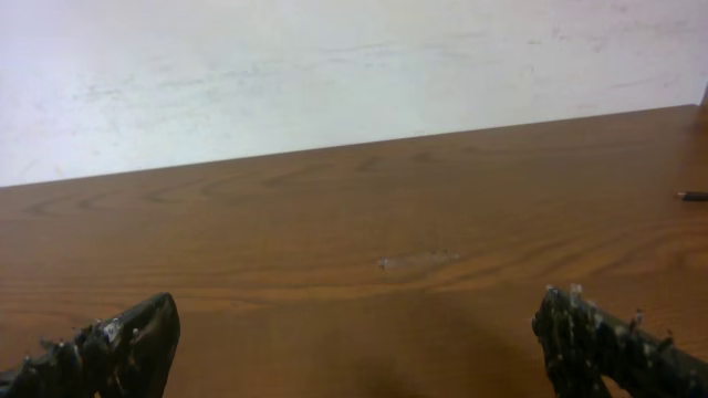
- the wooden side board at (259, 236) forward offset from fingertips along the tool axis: 28.6 centimetres
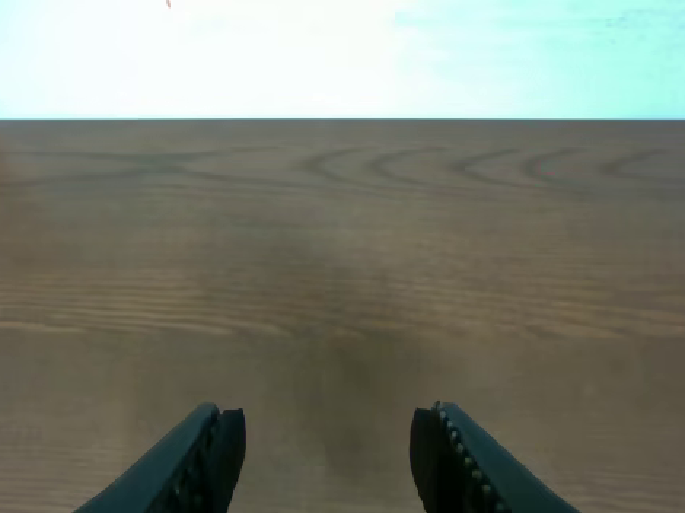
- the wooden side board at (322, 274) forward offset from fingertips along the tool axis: 40.1 centimetres
